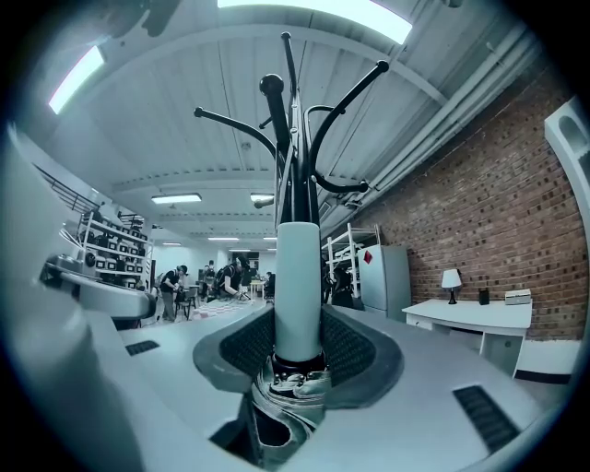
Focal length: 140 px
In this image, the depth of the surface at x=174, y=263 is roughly 389 centimeters.
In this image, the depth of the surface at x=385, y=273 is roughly 157 centimeters.
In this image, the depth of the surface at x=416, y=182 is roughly 159 centimeters.
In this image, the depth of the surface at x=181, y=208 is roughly 296 centimeters.
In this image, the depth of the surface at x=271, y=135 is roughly 159 centimeters.
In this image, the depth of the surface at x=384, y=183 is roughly 194 centimeters.
